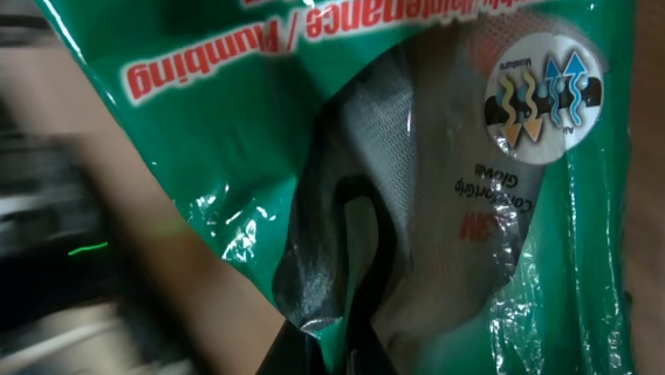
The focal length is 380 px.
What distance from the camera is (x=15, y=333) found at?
0.919 ft

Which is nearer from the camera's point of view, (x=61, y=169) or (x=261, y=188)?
(x=261, y=188)

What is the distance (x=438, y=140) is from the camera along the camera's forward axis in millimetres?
90

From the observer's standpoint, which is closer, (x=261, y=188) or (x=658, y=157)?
(x=261, y=188)

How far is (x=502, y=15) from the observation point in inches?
3.43

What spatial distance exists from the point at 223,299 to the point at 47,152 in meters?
0.275

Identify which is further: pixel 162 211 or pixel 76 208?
pixel 76 208

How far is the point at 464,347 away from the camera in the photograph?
0.095 meters

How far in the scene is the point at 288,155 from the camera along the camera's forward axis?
0.083 metres

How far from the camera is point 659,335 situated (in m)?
0.129

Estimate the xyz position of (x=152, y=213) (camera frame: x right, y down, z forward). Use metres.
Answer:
(-0.157, 0.023, 0.330)

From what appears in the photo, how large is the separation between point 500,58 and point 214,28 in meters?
0.065

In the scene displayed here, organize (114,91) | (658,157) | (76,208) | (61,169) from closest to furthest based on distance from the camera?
(114,91) < (658,157) < (76,208) < (61,169)

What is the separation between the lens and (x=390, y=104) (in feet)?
0.284

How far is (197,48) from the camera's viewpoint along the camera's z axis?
0.079 metres

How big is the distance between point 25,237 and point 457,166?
1.235 feet

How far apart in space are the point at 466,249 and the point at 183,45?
0.080 meters

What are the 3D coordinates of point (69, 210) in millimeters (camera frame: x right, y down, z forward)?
(-247, 21, 352)

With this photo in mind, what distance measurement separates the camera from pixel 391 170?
0.284 feet

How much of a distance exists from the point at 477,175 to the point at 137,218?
33.6cm

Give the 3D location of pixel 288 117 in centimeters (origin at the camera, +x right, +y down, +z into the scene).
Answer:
(-1.0, -1.6, 8.5)

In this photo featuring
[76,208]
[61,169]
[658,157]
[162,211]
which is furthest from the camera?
[61,169]

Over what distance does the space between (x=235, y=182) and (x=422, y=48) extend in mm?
51
